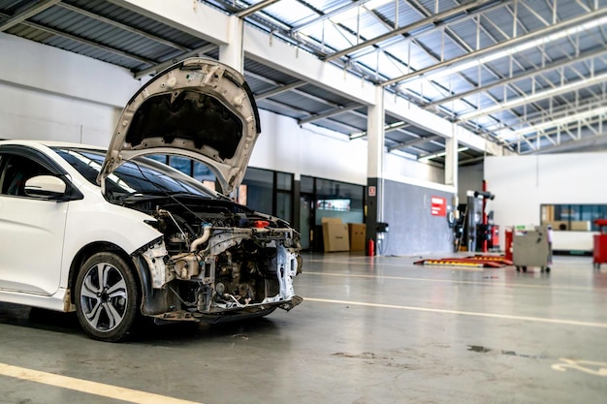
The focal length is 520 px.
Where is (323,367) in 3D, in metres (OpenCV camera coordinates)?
(0.12, 0.98, 3.05)

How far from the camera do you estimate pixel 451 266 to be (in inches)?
490

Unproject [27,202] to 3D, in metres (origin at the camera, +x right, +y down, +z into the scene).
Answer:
(-2.13, 0.01, 3.99)

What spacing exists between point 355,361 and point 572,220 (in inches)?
918

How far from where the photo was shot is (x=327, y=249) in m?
19.1

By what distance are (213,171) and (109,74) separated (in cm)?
926

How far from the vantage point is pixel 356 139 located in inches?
888

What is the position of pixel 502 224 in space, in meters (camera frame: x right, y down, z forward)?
(9.54, 1.07, 24.77)

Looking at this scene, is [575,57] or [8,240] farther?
[575,57]

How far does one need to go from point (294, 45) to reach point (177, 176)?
9412mm

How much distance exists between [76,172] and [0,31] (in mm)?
8361

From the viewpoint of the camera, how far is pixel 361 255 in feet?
57.1

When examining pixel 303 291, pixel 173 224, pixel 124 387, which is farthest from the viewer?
pixel 303 291

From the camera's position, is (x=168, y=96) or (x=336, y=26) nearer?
(x=168, y=96)

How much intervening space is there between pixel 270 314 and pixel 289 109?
536 inches

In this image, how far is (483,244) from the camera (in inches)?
875

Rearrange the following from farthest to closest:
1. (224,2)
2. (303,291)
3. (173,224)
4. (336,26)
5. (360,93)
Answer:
(360,93) → (336,26) → (224,2) → (303,291) → (173,224)

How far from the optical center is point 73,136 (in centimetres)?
1195

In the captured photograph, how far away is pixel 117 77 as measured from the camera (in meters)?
12.9

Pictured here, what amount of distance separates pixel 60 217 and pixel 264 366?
1.94 m

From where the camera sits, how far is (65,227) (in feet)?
12.4

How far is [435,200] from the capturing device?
2169cm

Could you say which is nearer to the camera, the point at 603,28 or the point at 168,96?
the point at 168,96
